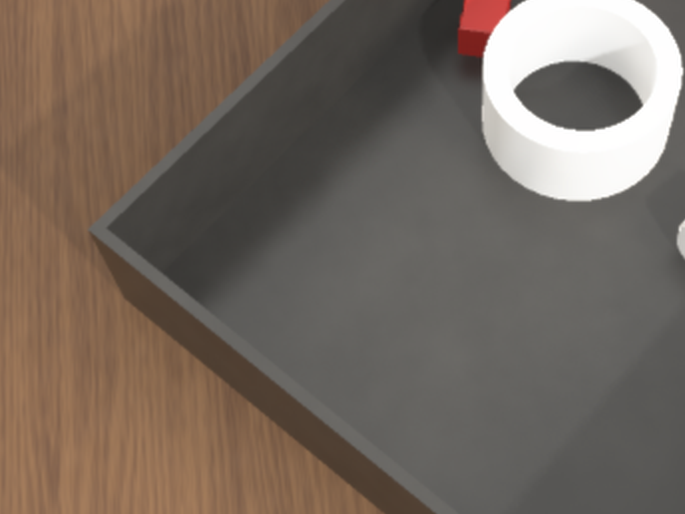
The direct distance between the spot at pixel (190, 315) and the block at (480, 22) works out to two hundred thirty-eight millimetres.
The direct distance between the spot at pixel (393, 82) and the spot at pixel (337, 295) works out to one hundred thirty-two millimetres.
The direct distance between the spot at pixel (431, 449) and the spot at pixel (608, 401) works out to ninety millimetres.
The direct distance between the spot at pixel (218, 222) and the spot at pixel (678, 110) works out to two hundred fifty-three millimetres.
